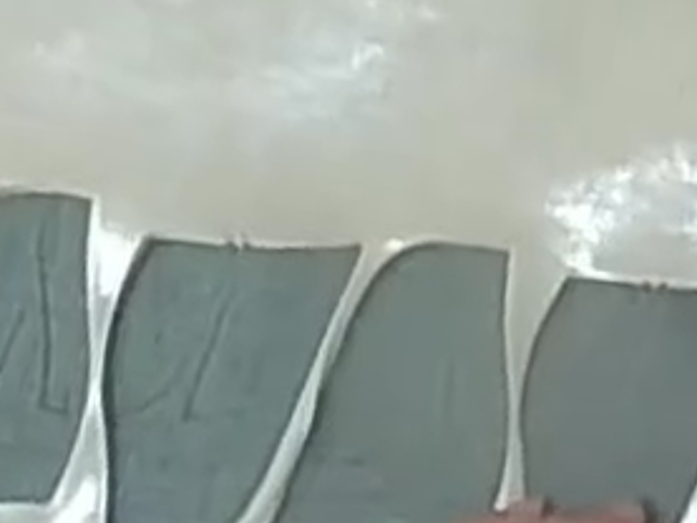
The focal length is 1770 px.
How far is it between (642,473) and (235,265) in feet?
0.429

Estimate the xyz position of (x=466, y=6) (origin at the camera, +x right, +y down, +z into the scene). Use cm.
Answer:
(3.4, -7.3, 50.6)

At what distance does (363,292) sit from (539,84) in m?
0.078

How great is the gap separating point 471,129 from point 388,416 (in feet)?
0.281

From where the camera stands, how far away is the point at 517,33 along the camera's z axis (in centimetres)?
50.4

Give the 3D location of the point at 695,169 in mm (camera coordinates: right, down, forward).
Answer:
(99, -26, 499)

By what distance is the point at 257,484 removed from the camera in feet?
1.664

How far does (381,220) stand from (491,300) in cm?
3.9

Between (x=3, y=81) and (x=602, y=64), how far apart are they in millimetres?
174

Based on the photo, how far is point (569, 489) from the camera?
1.645 ft

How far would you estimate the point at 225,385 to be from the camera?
51.3 centimetres

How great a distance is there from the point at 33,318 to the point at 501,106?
0.487 feet

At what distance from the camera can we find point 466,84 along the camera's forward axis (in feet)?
1.663

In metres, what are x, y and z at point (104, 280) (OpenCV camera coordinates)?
(-0.069, 0.005, 0.514)

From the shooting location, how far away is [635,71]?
0.500 m

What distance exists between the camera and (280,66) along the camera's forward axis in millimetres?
515

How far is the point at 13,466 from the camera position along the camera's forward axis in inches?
20.47

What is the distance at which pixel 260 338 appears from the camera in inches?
20.20
